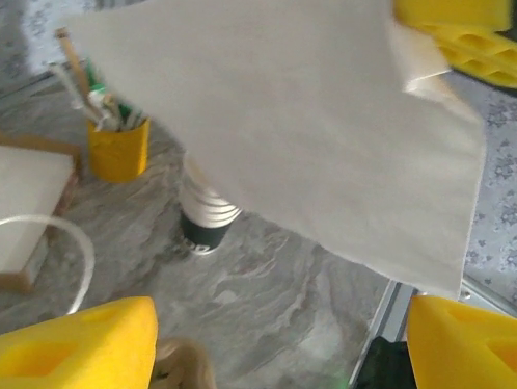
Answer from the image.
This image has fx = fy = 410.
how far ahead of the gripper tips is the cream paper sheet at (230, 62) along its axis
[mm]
112 millimetres
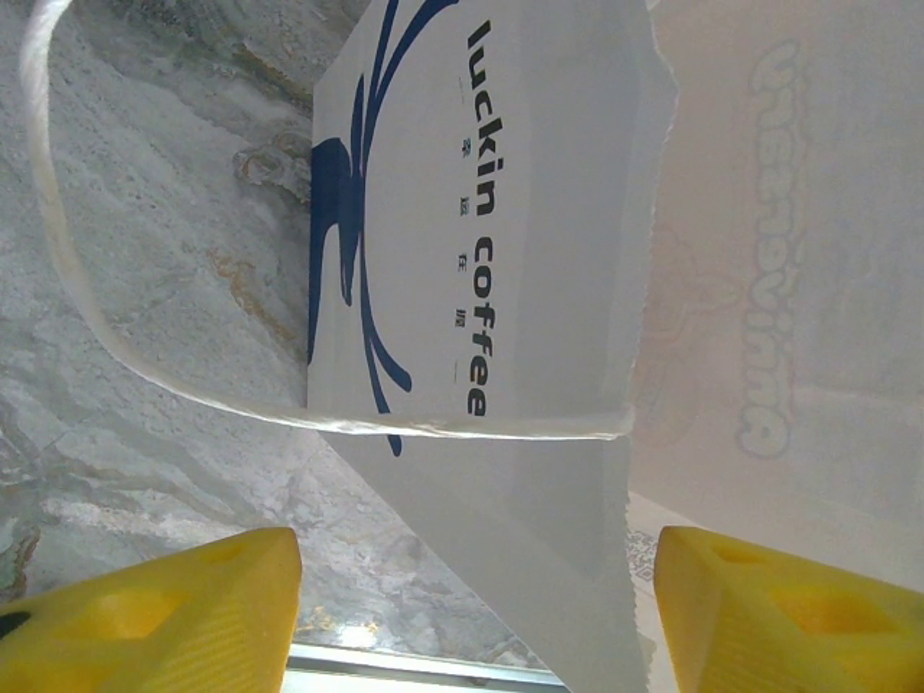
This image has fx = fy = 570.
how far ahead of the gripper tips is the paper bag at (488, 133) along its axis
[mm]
89 millimetres
